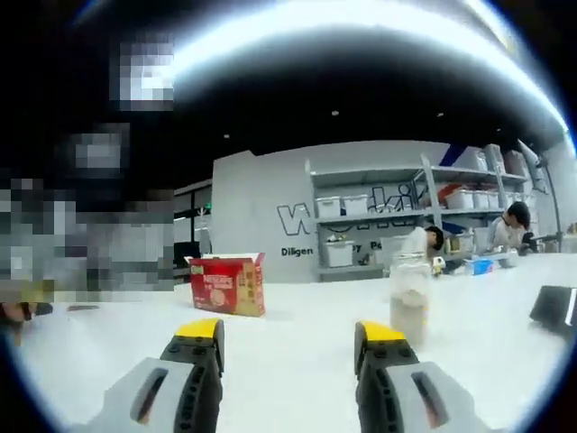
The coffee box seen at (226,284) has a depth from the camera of 52 cm.
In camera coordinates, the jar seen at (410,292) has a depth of 23 cm.
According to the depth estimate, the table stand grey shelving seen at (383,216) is 190 cm from the camera.
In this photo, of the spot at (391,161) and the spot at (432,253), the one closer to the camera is the spot at (432,253).
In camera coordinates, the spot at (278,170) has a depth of 290 cm.
